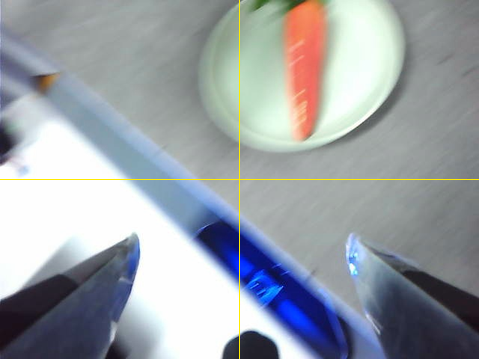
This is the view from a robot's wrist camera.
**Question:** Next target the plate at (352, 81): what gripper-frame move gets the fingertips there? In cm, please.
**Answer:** 11 centimeters right, 4 centimeters up and 24 centimeters forward

